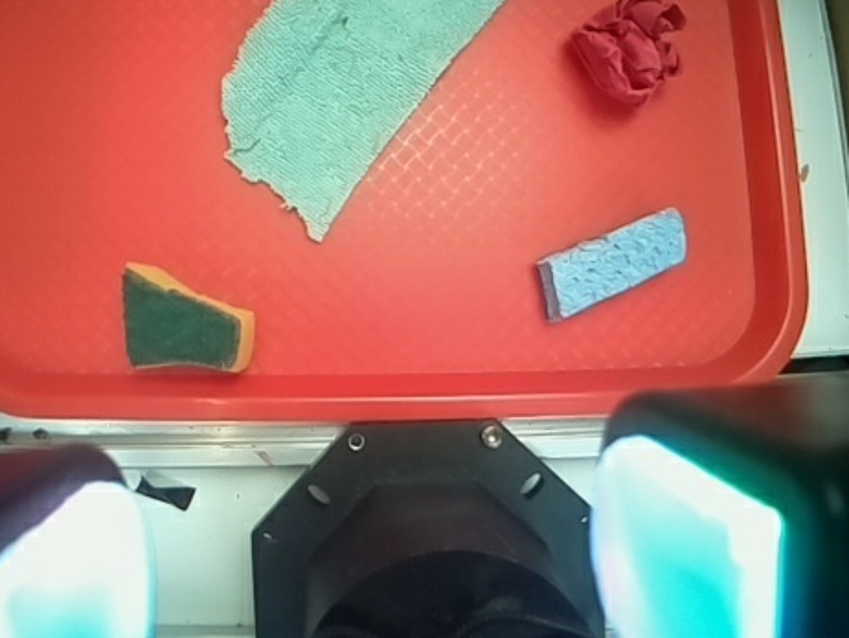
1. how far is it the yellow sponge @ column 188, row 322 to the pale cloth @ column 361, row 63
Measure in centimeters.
about 14.9 centimeters
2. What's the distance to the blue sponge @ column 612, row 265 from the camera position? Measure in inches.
about 11.3 inches
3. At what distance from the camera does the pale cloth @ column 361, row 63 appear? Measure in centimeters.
about 30.0 centimeters
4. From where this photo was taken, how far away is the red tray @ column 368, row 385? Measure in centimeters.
about 28.0 centimeters
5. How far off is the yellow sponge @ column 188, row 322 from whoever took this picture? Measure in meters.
about 0.265 meters
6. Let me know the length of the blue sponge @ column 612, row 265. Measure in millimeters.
about 77 millimeters
